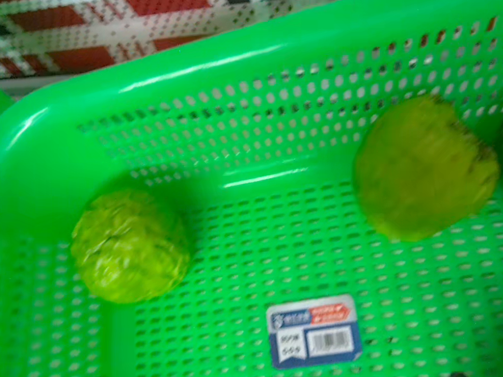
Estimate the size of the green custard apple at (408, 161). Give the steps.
True size ~ 6.0 cm
Opposite edges: (374, 123), (460, 219)
Apparent size = sqrt((460 - 374)**2 + (219 - 123)**2) = 129 px
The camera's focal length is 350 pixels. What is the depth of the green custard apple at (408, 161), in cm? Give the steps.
Distance from the camera = focal length * true size / apparent size = 350 * 6.0 / 129 = 16.3 cm
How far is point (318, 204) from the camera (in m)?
0.23
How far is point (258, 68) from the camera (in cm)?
16.7
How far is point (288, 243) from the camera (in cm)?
23.1
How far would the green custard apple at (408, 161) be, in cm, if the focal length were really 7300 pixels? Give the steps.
Distance from the camera = focal length * true size / apparent size = 7300 * 6.0 / 129 = 339.5 cm
